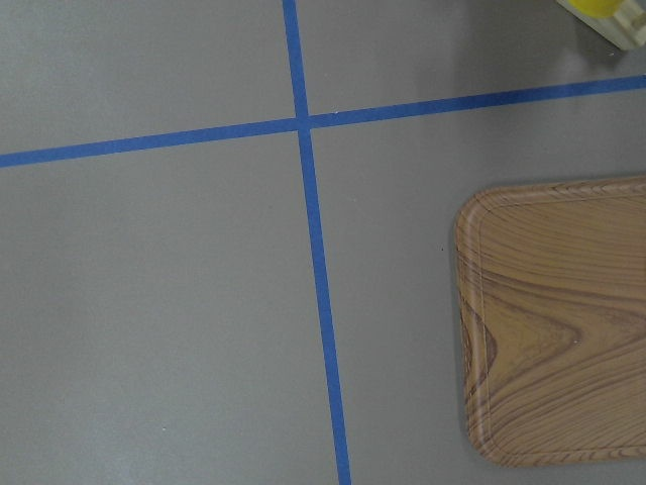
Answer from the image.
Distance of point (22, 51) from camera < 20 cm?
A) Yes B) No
B) No
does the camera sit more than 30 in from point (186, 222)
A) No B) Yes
A) No
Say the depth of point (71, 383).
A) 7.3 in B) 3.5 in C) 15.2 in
C) 15.2 in
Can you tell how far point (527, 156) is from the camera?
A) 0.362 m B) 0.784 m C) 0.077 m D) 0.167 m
A) 0.362 m
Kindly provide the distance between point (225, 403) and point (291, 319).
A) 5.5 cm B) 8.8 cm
B) 8.8 cm
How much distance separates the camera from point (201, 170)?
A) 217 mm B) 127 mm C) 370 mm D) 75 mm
C) 370 mm
